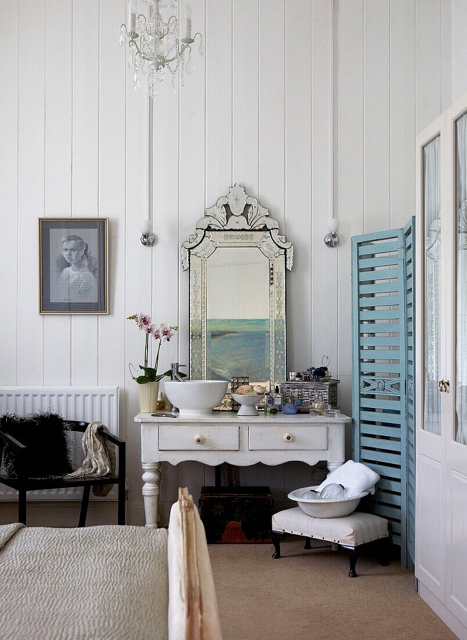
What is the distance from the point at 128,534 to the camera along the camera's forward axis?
1.75 metres

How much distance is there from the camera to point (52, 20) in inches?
157

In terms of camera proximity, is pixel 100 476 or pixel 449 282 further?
pixel 100 476

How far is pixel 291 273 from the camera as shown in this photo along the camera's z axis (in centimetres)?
394

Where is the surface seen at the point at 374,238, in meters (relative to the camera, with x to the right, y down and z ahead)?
(0.82, -0.47, 3.45)

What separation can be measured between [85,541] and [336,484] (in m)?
1.84

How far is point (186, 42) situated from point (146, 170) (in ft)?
5.00

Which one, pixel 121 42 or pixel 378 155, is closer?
pixel 121 42

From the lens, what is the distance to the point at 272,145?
3.99 metres

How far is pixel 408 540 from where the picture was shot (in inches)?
125

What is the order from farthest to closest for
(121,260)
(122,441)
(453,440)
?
1. (121,260)
2. (122,441)
3. (453,440)

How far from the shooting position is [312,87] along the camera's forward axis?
13.1 feet

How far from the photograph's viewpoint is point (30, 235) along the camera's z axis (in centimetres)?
394

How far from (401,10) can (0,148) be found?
111 inches

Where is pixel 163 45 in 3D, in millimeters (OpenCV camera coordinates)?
(-294, -1150, 2510)

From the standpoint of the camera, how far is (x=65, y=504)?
3.86 m

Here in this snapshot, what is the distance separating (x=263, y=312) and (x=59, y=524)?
1.90 meters

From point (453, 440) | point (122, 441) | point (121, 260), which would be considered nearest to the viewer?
point (453, 440)

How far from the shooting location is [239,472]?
3.92 meters

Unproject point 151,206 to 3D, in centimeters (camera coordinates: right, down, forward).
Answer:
(-54, -75, 397)

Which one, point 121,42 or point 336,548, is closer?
point 121,42

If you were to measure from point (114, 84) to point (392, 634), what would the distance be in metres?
3.55

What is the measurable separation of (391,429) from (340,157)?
5.99 ft
